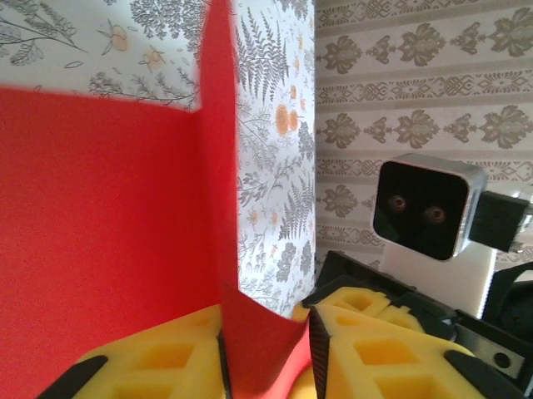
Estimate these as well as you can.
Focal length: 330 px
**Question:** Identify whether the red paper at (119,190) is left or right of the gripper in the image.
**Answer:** left

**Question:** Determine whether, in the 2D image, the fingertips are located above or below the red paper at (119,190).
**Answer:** below

